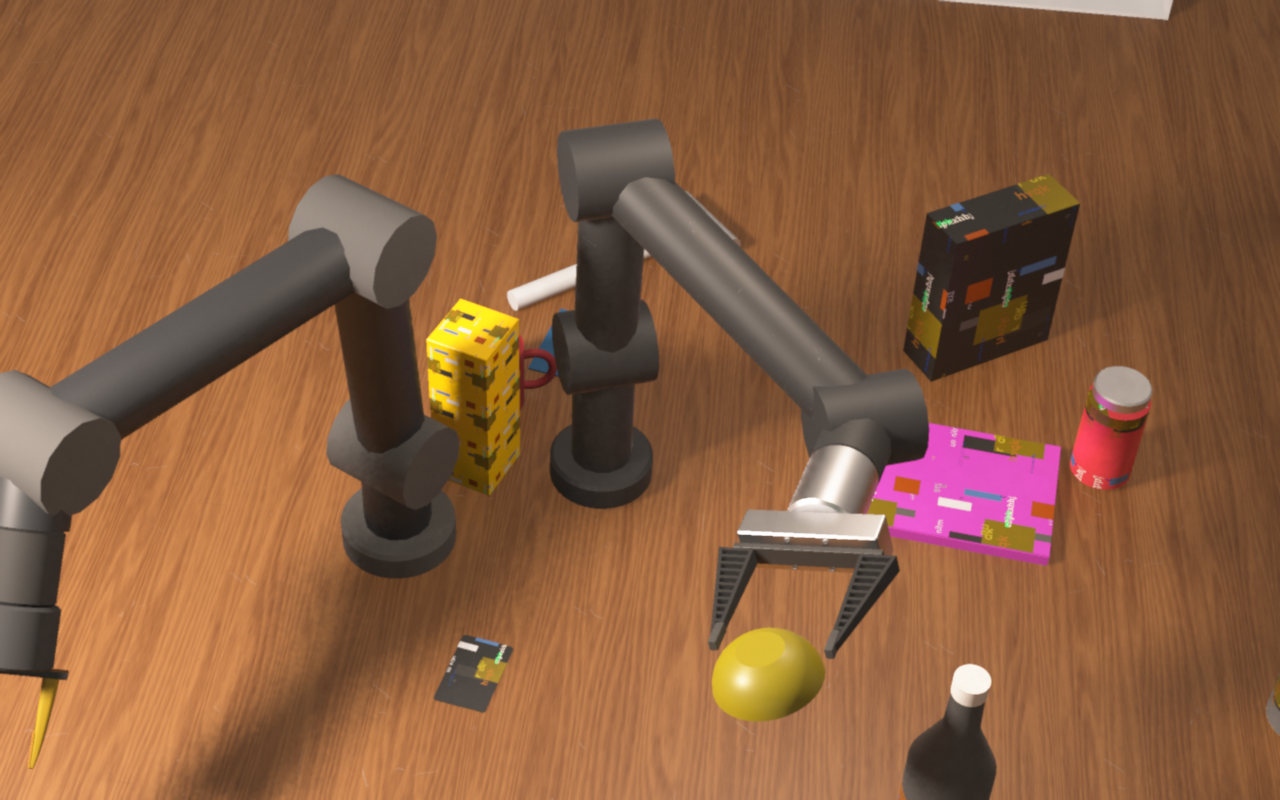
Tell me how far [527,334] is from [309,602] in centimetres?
46.2

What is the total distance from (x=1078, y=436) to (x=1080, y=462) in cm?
2.9

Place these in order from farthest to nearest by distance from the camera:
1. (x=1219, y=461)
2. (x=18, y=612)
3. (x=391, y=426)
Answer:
1. (x=1219, y=461)
2. (x=391, y=426)
3. (x=18, y=612)

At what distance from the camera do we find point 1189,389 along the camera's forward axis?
7.644 feet

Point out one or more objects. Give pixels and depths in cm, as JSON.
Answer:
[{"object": "box", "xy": [989, 276], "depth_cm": 224.5}]

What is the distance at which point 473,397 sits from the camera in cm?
207.6

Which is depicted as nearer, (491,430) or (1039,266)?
(491,430)

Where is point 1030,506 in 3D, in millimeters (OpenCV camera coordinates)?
(420, 115, 2168)

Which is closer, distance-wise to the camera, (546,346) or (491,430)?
(491,430)

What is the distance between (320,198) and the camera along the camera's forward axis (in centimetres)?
179.2

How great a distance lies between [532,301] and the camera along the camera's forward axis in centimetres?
238.1

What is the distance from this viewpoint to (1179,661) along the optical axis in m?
2.04

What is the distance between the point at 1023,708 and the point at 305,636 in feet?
2.36

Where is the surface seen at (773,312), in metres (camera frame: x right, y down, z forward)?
(0.121, -0.079, 1.825)

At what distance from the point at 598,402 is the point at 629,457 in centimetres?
10.8

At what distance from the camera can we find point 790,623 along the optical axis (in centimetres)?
205.8

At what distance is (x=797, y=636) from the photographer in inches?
63.60

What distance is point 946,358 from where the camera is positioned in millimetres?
2307
